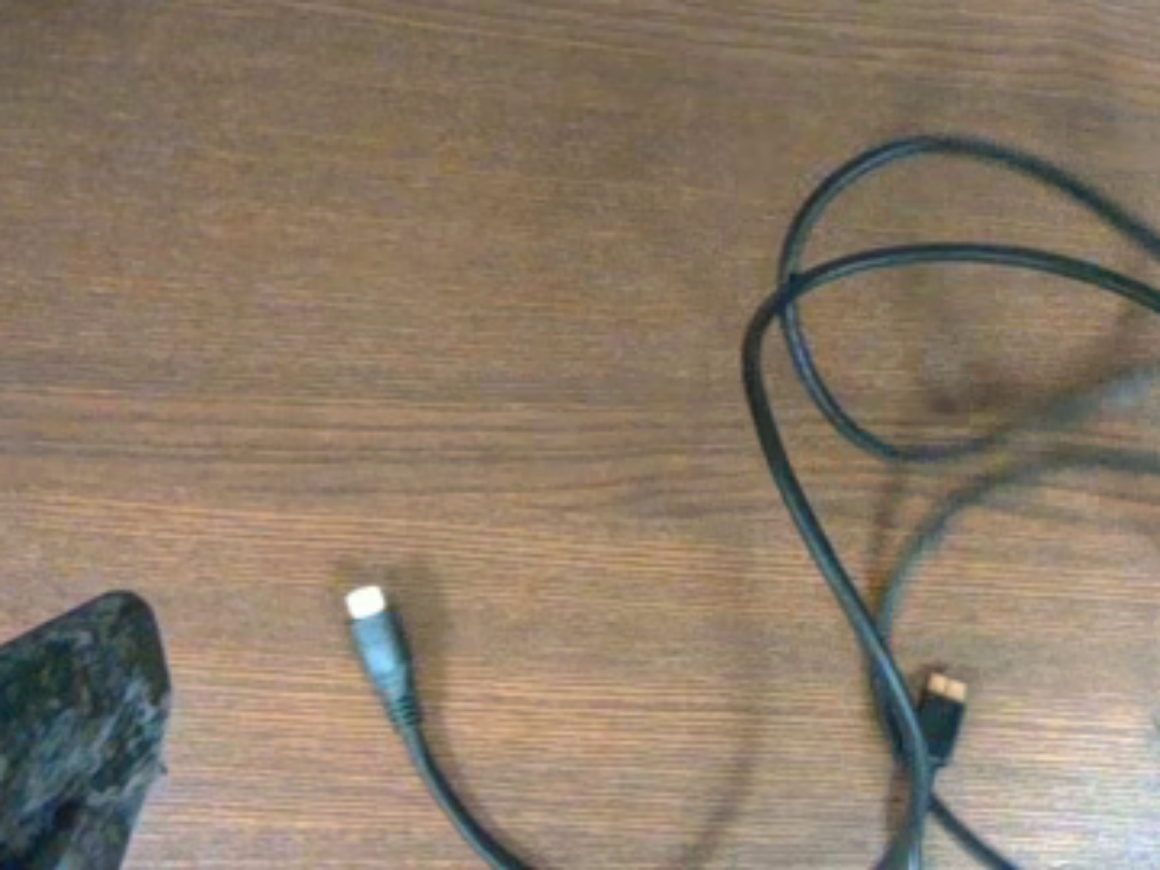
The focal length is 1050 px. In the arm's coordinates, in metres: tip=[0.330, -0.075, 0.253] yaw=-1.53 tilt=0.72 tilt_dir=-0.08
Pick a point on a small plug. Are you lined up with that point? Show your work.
Small plug: at (939, 707)
Where the gripper would land if it went straight down: (603, 597)
Offset right in the image ≈ 0.113 m
Offset up in the image ≈ -0.036 m
Image right, in the arm's axes = (cos(yaw), sin(yaw)) = (cos(-1.53), sin(-1.53)) = (0.041, -0.999)
Image up, in the arm's axes = (-sin(yaw), cos(yaw)) = (0.999, 0.041)
Move = offset right × image right + offset up × image up = 0.113 × (0.041, -0.999) + (-0.036) × (0.999, 0.041) = (-0.031, -0.114) m
New position = tip + move = (0.330, -0.075) + (-0.031, -0.114) = (0.299, -0.189) m
Distance to move = √((-0.031)² + (-0.114)²) = 0.118 m
Lined up (within 0.02 m)? 0.118 ≥ 0.02, so no
